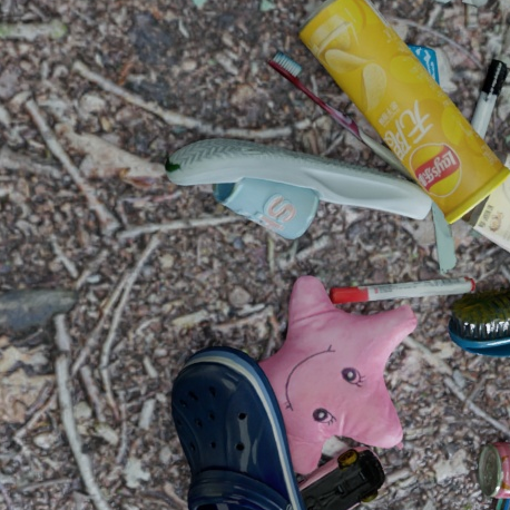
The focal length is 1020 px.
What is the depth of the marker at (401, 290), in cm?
99.5
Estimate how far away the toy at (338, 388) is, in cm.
96.2
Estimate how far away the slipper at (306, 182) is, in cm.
89.9
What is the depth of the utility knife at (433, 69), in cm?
97.0
